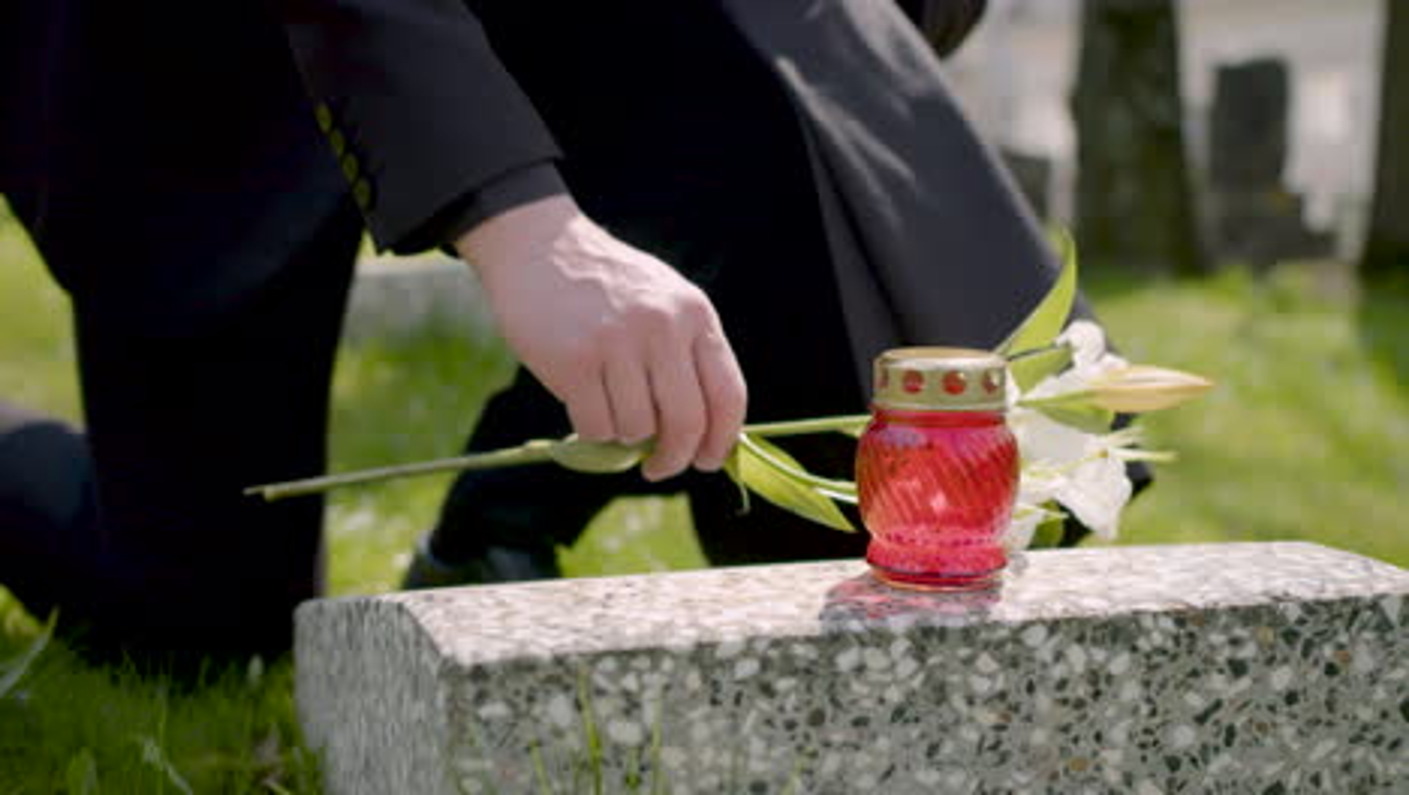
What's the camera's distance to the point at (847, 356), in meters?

1.491 m

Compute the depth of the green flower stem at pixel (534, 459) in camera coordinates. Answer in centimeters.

130.7 cm

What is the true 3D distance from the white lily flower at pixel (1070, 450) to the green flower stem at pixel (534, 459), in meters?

0.292 m

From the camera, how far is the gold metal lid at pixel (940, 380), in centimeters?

120.0 cm

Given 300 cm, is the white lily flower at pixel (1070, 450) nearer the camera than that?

yes

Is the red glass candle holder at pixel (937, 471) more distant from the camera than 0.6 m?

yes

